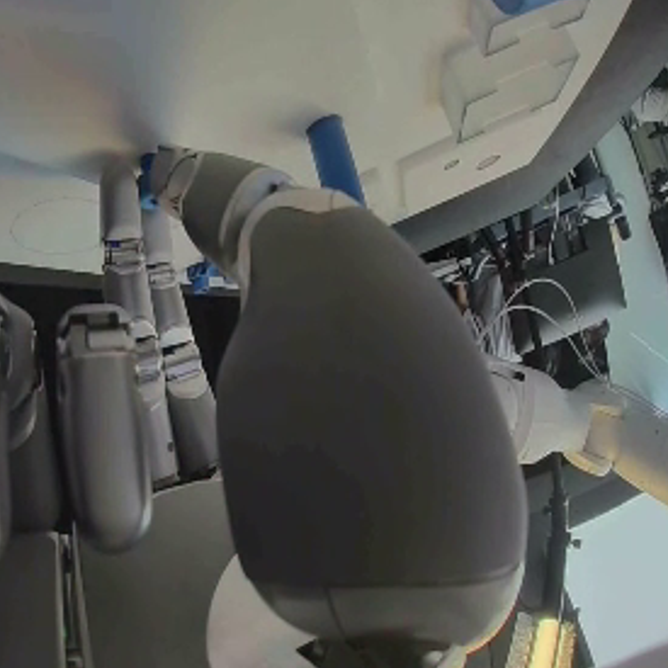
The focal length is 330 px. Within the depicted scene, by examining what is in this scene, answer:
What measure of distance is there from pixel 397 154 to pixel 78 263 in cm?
22.9

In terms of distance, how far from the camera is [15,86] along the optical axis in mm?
53

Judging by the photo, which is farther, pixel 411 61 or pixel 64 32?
pixel 411 61

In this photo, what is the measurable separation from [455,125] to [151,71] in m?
0.151

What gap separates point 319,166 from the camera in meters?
0.133

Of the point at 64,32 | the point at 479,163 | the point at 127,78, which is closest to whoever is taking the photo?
the point at 64,32

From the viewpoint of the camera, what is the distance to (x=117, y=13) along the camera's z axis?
5.6 centimetres

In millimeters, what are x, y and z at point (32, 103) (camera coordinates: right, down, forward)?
(-92, -59, 62)

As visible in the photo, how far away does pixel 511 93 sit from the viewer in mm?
142

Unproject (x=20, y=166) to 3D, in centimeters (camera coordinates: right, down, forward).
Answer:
(-12.4, -5.3, 8.3)

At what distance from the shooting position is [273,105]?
0.121 meters

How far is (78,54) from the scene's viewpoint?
2.32 inches

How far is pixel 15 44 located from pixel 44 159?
0.171 feet

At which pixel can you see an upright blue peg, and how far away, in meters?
[334, 154], 0.131 meters

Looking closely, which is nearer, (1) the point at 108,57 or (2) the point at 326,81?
(1) the point at 108,57

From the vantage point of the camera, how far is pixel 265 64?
3.88 inches

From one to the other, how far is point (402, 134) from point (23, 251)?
0.796 ft

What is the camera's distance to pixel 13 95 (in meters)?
0.055
